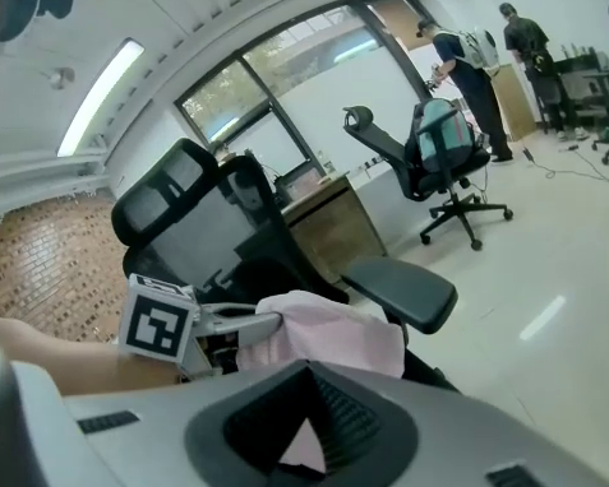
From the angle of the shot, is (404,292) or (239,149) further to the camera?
(239,149)

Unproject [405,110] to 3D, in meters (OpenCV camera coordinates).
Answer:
(1.175, -1.608, 1.921)

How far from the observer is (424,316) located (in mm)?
197

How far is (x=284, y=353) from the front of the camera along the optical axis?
0.234 meters

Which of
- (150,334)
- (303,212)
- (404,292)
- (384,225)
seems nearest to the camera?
(150,334)

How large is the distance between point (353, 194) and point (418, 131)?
1.572 ft

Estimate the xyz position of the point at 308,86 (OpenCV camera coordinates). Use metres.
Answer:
(0.033, -1.787, 1.887)

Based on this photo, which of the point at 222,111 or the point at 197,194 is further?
the point at 222,111

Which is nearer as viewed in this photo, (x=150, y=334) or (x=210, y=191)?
(x=150, y=334)

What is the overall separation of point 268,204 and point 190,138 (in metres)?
2.056

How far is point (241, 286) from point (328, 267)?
0.704 metres

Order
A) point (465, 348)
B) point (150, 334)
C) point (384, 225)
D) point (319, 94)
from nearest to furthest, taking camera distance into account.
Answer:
point (150, 334) < point (465, 348) < point (384, 225) < point (319, 94)

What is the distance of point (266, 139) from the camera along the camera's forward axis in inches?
80.81

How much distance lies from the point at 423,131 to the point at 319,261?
0.906 m

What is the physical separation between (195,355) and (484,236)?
1479mm

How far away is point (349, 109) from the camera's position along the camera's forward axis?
113.5cm

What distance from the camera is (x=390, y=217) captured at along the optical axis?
1.505 m

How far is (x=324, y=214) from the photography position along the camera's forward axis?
1.053m

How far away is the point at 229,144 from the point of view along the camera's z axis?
81.06 inches

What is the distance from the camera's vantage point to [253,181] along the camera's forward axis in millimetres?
518

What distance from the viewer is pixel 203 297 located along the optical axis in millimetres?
516

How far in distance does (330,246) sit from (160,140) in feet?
7.468

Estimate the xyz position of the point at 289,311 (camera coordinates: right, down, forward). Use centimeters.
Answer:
(-2.2, 9.4, 25.6)
